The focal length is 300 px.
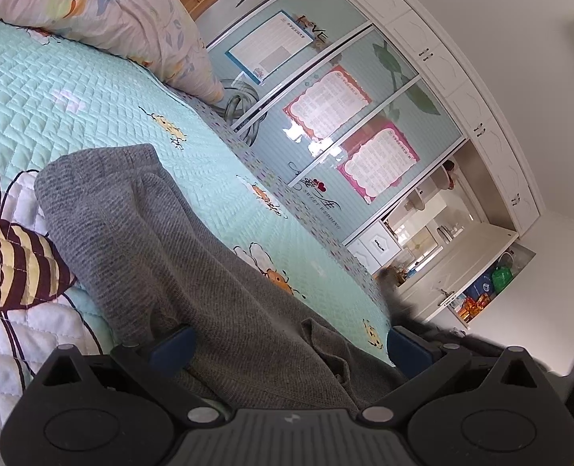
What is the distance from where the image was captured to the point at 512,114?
205.8 centimetres

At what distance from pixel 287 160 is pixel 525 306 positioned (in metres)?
2.499

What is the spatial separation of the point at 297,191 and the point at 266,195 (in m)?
1.710

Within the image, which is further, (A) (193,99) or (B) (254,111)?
(B) (254,111)

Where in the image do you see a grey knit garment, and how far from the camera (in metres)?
[176, 258], 0.156 metres

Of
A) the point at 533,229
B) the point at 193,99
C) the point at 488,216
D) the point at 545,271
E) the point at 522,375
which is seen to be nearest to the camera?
the point at 522,375

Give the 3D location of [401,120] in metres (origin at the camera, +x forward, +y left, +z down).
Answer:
(2.298, -0.965, -0.979)

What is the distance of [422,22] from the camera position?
198.4 cm

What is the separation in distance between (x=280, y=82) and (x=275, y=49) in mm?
304

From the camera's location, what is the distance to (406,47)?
6.846 feet

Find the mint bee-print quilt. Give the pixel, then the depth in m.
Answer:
(89, 95), 0.288 m

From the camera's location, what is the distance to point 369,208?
8.223ft

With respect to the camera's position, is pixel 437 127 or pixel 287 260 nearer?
pixel 287 260

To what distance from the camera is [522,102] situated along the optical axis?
5.966 ft

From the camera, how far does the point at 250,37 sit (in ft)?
6.825

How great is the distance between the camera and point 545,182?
2.198 m

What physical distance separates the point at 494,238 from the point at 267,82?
2.731 meters

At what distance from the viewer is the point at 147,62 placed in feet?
2.156

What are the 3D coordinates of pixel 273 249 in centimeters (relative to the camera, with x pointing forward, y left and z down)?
(47.1, 2.1, 2.5)
